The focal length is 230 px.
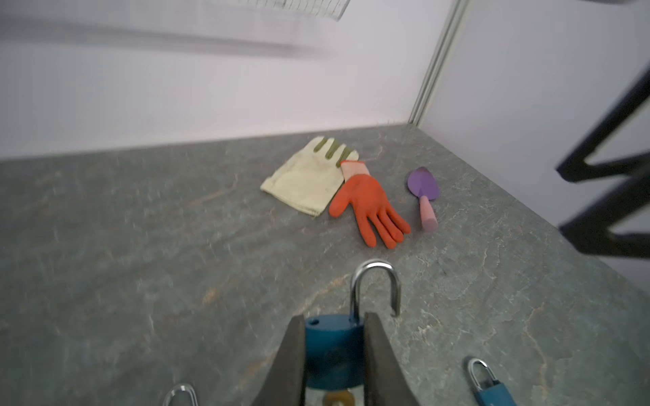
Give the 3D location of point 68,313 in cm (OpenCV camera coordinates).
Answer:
(-28.9, 11.7, 25.3)

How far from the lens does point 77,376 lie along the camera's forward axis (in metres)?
0.22

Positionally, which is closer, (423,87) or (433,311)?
(433,311)

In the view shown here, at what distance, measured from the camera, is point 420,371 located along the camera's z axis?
0.27 meters

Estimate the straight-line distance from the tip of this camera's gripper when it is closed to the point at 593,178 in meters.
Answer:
0.21

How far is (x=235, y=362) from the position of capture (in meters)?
0.24

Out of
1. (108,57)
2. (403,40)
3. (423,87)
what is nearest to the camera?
(108,57)

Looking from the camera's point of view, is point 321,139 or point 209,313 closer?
point 209,313

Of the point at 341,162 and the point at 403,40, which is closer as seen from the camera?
the point at 341,162

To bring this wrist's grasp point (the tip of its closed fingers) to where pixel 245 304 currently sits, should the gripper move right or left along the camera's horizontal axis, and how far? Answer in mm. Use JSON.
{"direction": "left", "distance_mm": 105}

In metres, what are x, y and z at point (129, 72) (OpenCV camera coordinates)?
(-0.376, -0.224, 0.427)

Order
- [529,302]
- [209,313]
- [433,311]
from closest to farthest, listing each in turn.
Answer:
1. [209,313]
2. [433,311]
3. [529,302]

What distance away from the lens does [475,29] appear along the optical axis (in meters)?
0.62

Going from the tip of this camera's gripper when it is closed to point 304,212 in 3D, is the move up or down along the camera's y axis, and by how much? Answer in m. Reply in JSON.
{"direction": "up", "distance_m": 0.029}

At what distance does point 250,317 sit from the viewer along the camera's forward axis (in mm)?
279

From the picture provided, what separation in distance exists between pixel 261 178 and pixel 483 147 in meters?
0.61

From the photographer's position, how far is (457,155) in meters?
0.72

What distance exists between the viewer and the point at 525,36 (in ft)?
1.76

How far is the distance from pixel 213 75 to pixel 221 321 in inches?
18.23

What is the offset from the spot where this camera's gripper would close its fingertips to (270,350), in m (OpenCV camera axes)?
(-0.065, 0.108, 0.163)

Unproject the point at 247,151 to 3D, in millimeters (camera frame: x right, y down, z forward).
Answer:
(-188, -105, 525)

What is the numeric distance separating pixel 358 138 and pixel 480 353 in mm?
523

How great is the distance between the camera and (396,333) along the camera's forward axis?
0.29m

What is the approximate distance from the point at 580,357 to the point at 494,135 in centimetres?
49.2

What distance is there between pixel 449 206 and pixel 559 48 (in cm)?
39.6

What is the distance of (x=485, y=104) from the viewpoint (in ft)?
2.06

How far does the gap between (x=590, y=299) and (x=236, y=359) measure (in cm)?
55.3
